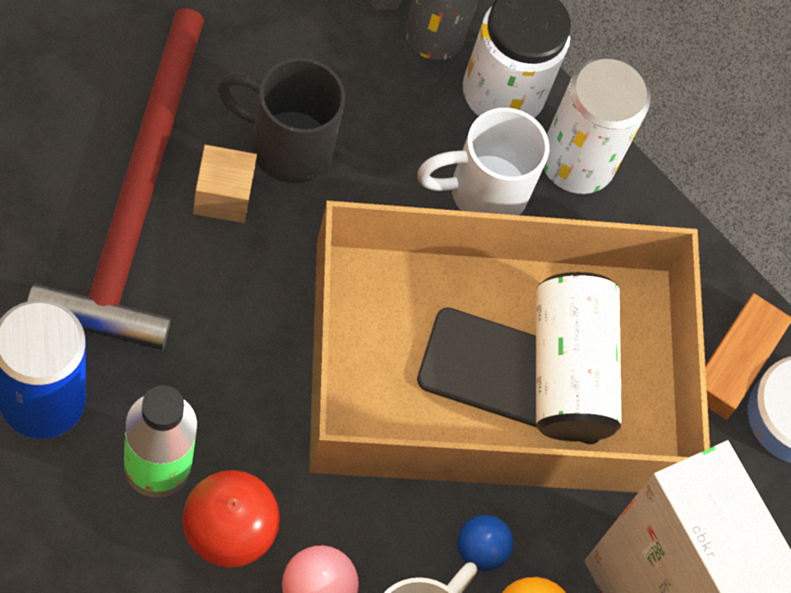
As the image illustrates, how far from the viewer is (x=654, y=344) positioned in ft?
5.260

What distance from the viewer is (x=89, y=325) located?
152.1 centimetres

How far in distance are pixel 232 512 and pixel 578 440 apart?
29.2 cm

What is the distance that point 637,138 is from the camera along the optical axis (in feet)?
8.133

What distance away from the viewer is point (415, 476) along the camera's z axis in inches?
59.92

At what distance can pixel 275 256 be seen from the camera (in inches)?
62.62

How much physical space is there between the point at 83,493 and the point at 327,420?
197 mm

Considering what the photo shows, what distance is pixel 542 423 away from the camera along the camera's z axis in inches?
59.43

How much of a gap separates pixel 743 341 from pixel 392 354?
288 millimetres

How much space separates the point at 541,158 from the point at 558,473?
0.260 metres

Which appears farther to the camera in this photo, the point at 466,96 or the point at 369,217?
the point at 466,96

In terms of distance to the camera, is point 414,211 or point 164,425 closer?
point 164,425

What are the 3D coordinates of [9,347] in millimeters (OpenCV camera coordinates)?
(-276, 37, 1396)

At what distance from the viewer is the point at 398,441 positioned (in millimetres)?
1459

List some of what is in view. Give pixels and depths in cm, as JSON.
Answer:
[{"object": "can", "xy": [42, 369], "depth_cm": 139.3}, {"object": "mug", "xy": [500, 152], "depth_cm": 164.6}]

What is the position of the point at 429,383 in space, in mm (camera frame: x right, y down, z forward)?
(27, 69, 1552)

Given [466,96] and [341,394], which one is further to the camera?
[466,96]

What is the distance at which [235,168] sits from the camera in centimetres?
157.0
